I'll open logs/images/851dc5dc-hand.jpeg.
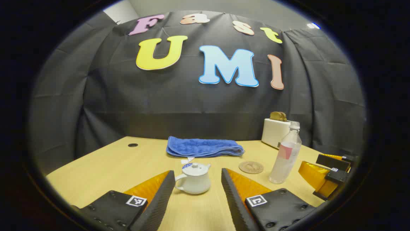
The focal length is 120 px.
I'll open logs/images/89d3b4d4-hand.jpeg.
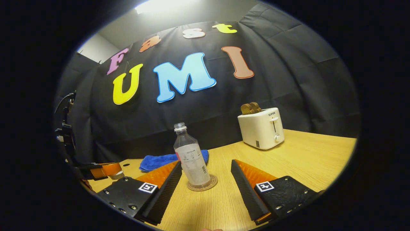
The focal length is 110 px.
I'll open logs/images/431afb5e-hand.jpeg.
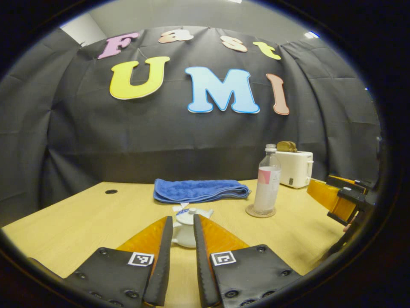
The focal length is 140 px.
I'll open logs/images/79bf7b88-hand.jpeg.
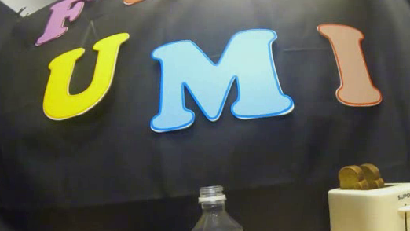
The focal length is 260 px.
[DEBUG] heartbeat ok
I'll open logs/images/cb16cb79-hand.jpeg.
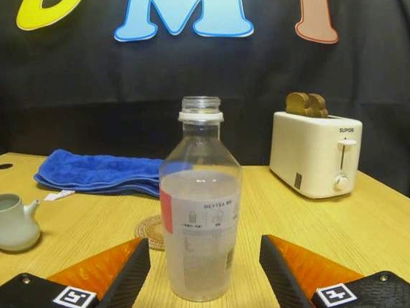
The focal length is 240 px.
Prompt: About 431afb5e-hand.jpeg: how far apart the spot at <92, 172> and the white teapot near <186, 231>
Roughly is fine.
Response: 70 centimeters.

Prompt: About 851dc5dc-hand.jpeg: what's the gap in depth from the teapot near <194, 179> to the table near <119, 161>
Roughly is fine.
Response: 10 centimeters.

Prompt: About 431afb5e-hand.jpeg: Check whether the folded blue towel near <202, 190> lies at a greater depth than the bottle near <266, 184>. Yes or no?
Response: Yes.

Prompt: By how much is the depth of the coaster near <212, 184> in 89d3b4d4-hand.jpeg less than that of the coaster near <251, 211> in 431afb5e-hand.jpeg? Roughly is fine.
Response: 15 centimeters.

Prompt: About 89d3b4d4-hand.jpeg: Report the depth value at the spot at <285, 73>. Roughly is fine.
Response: 52 centimeters.

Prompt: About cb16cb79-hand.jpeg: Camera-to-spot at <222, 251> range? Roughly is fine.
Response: 15 centimeters.

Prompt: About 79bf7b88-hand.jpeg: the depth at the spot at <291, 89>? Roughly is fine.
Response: 62 centimeters.

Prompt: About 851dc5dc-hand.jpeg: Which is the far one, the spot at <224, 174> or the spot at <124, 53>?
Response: The spot at <124, 53>.

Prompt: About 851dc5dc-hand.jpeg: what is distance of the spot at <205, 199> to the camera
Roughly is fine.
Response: 20 centimeters.

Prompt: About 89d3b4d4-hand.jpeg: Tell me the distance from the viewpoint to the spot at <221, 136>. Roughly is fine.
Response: 55 centimeters.

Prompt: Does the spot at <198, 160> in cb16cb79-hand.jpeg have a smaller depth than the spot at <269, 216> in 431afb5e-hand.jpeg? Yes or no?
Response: Yes.

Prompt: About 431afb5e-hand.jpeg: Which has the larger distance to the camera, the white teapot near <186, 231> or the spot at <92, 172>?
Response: The spot at <92, 172>.

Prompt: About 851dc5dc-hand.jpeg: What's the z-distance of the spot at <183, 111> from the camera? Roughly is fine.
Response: 64 centimeters.

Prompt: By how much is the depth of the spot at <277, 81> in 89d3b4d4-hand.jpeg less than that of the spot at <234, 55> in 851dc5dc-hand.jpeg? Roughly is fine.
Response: 12 centimeters.

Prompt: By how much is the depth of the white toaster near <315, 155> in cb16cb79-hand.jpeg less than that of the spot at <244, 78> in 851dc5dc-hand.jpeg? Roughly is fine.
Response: 29 centimeters.

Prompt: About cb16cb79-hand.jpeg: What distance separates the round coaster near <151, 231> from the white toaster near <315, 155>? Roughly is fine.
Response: 29 centimeters.

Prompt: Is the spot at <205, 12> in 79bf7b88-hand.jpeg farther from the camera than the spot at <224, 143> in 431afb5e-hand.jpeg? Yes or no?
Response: Yes.

